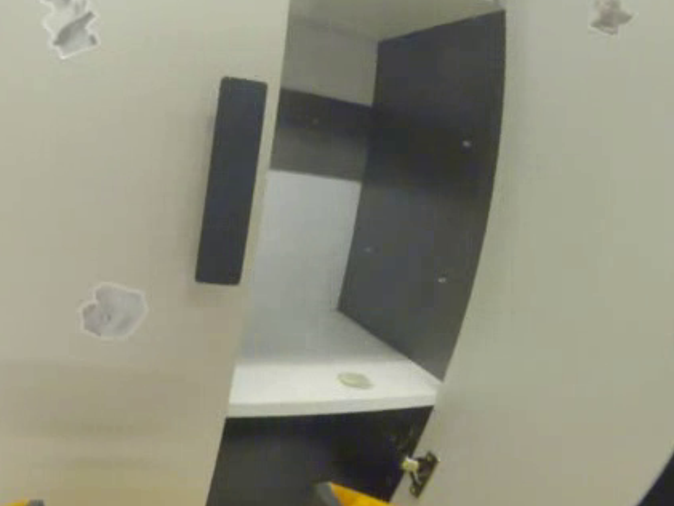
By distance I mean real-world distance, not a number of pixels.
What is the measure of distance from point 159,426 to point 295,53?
541mm

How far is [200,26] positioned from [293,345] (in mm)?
423

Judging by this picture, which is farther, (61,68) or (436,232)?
(436,232)

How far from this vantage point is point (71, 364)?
33.5 centimetres

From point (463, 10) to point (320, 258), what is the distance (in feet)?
1.415

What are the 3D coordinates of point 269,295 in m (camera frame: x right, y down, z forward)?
(-0.095, 0.069, 0.721)

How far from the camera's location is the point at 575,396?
0.386 m

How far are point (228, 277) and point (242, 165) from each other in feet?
0.284

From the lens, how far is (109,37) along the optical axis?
0.293 m

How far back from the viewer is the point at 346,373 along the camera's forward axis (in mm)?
554

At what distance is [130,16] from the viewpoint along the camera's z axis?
296 millimetres

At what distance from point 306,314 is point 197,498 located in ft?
1.202

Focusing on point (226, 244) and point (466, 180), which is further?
point (466, 180)

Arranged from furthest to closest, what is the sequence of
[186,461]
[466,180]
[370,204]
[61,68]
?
[370,204] > [466,180] > [186,461] > [61,68]

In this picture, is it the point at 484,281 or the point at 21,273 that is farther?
the point at 484,281

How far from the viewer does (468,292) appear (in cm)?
53.7

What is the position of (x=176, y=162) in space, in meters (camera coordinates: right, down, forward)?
(-0.109, -0.072, 0.338)

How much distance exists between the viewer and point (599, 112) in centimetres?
36.2

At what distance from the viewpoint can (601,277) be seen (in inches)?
14.79

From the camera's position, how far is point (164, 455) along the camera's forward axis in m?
0.396

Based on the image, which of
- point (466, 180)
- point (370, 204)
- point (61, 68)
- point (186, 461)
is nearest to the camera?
point (61, 68)

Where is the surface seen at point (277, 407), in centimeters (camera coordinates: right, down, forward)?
(-4.9, 16.1, 45.1)

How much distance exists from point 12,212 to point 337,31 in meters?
0.524
